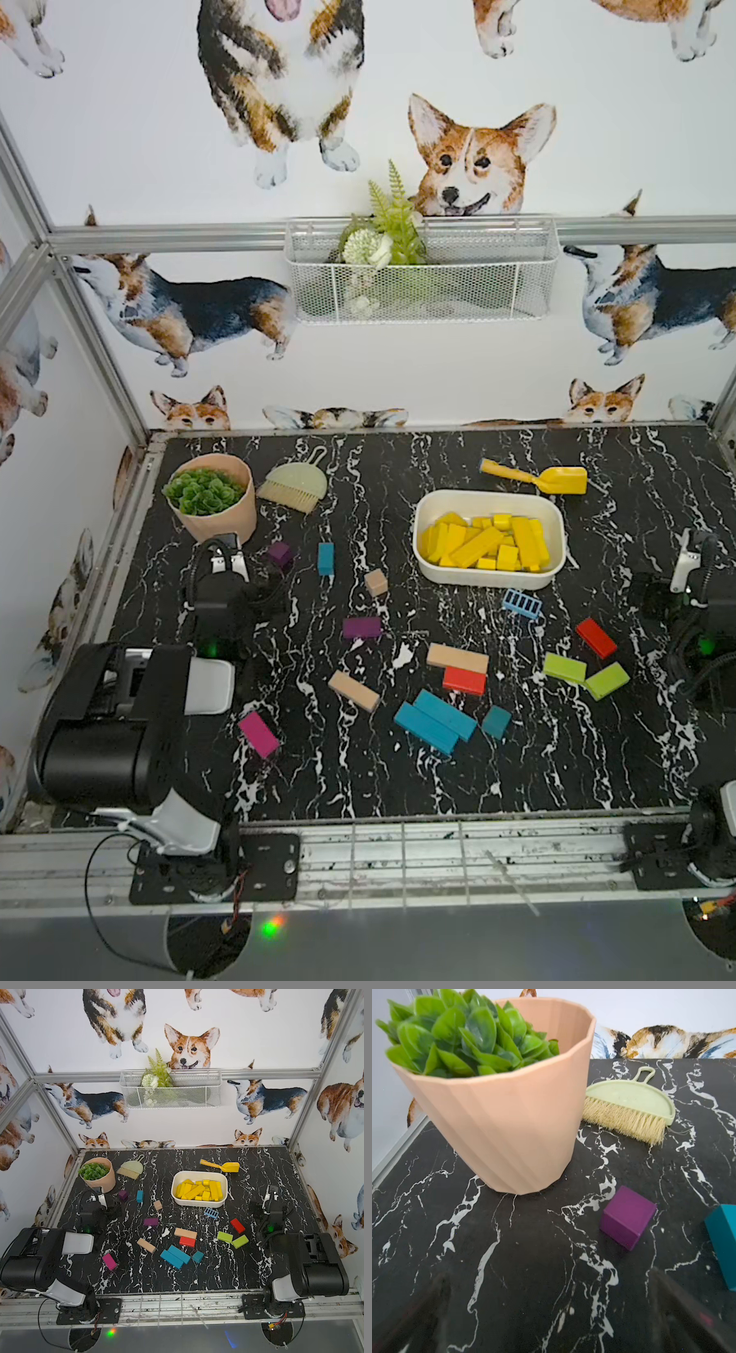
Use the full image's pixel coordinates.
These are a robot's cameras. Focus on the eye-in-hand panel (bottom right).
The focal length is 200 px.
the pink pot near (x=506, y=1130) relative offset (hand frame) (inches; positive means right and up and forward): (-1.1, 2.0, 2.2)
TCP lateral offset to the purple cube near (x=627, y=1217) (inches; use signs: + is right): 2.2
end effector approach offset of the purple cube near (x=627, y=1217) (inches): 2.1
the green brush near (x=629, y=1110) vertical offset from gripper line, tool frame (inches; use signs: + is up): 1.2
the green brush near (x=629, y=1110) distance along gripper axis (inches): 7.6
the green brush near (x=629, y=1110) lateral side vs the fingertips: right
